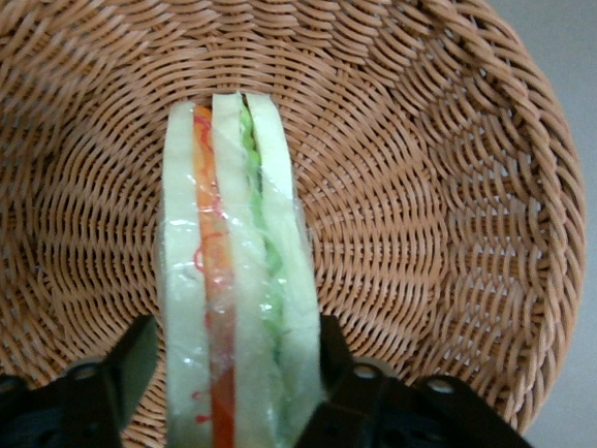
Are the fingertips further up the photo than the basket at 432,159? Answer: No.
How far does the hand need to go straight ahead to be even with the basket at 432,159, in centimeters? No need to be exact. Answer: About 5 centimeters.
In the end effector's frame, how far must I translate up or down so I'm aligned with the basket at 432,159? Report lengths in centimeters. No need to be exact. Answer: Go 7 centimeters up.
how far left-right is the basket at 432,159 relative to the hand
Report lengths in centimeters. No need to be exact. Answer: Something like 9 centimeters right.
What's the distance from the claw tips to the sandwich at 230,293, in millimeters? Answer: Estimated at 47 millimeters.
